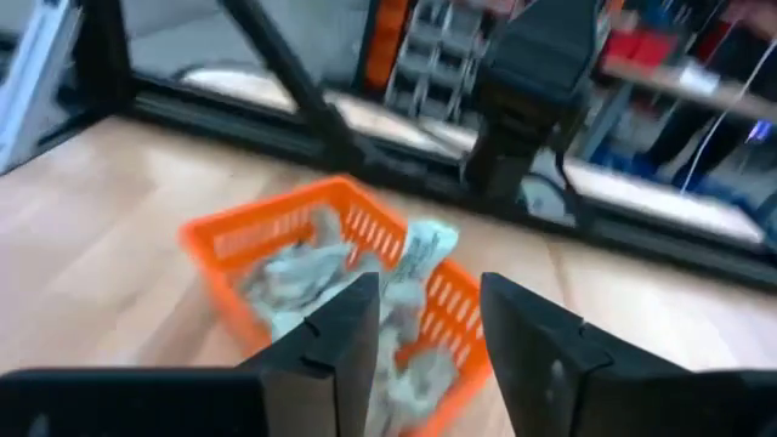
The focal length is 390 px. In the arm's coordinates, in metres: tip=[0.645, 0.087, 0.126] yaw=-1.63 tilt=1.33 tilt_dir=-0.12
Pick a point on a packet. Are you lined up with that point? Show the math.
Packet: at (418, 257)
Going straight down, the gripper lands: below the picture
Error right in the picture ≈ 0.019 m
Error up in the picture ≈ 0.091 m
Picture right, in the arm's axes = (cos(yaw), sin(yaw)) = (cos(-1.63), sin(-1.63)) = (-0.059, -0.998)
Picture up, in the arm's axes = (-sin(yaw), cos(yaw)) = (0.998, -0.059)
Move = error right × picture right + error up × picture up = 0.019 × (-0.059, -0.998) + 0.091 × (0.998, -0.059) = (0.090, -0.024) m
Target = tip + move = (0.645, 0.087) + (0.090, -0.024) = (0.735, 0.063) m
Distance to move = √(0.090² + (-0.024)²) = 0.093 m
Lined up (within 0.02 m)? 0.093 ≥ 0.02, so no
